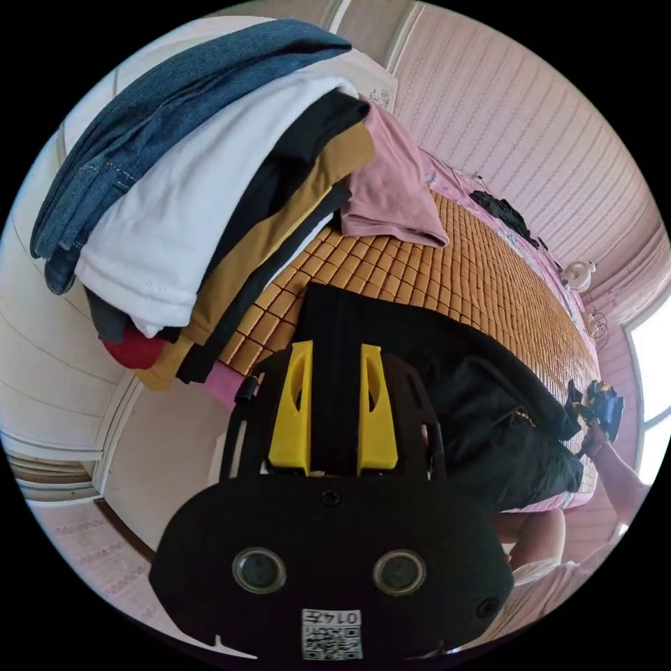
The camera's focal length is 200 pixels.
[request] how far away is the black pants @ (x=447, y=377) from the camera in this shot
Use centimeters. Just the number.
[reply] 24.1
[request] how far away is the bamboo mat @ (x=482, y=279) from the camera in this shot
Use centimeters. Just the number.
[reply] 38.9
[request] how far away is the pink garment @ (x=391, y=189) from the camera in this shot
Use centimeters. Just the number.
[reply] 27.3
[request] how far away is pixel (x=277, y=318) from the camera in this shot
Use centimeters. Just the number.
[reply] 23.9
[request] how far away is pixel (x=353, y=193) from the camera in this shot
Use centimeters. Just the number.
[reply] 27.3
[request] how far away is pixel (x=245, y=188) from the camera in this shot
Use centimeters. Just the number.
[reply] 8.1
